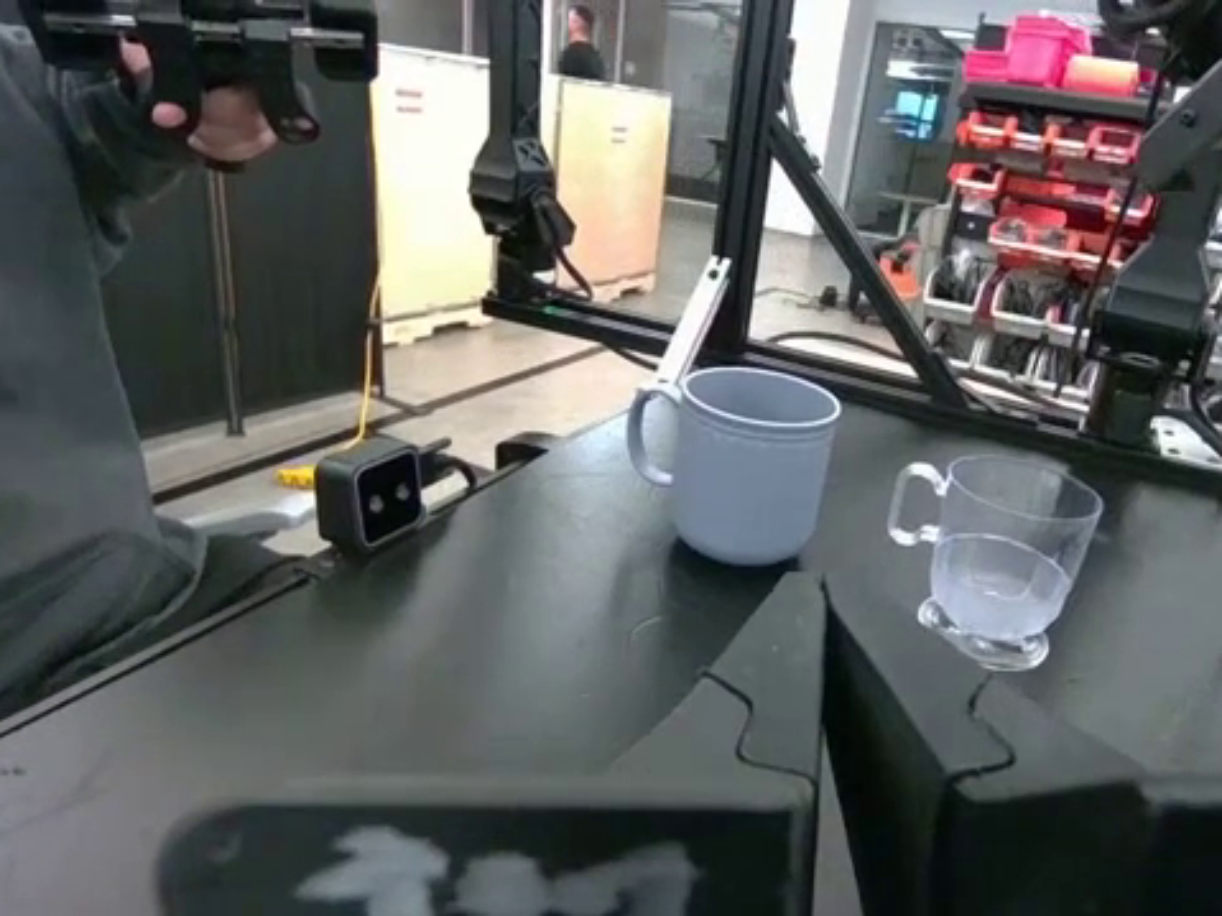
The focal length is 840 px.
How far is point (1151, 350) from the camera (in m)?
0.650
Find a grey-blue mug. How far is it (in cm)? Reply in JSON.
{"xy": [756, 465], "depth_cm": 42.0}
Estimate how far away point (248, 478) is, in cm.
222.2
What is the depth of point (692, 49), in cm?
416.9
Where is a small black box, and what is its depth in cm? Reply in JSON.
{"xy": [378, 493], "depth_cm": 41.8}
